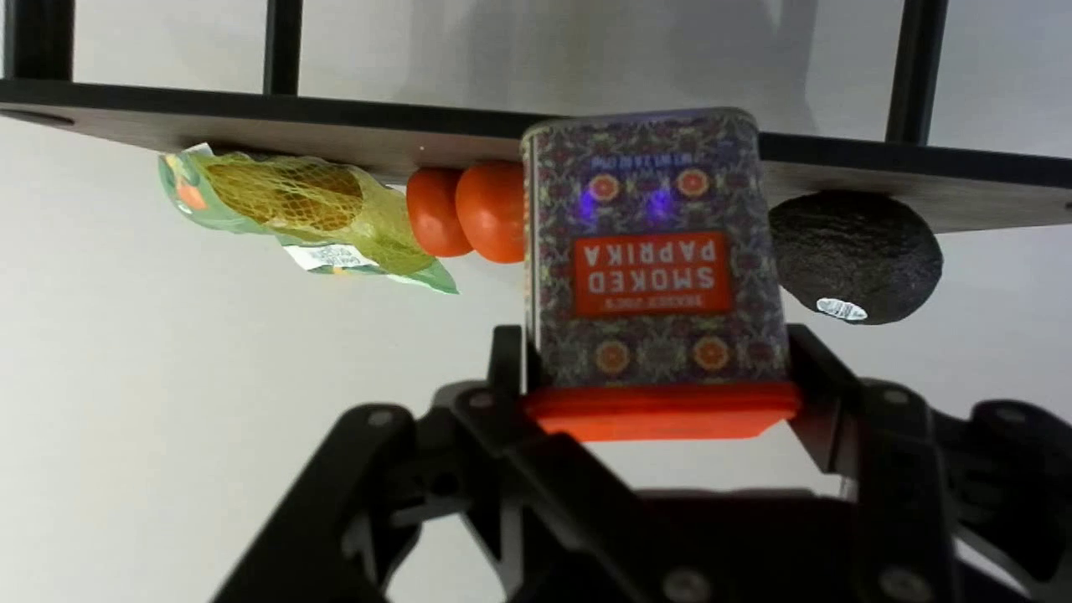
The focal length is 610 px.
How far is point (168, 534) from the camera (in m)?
0.805
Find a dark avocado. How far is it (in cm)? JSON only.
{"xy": [858, 252], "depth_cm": 29.6}
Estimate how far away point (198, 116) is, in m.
0.289
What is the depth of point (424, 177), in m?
0.397
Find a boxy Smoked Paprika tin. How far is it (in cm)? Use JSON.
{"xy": [657, 325], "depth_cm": 14.1}
